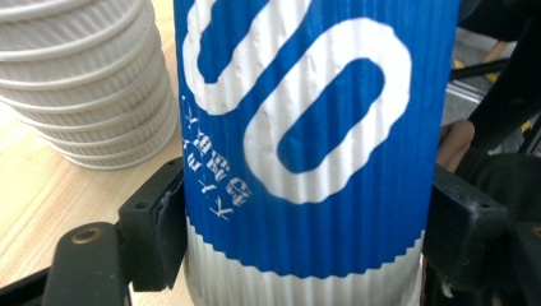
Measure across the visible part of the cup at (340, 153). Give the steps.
Physical size ≈ 5.4 cm
Endpoints: (184, 153), (435, 153)
Size in the image = 435 − 184 = 251 px
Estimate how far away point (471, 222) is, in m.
0.062
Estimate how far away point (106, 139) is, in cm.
14.5
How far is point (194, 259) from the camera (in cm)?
7.0
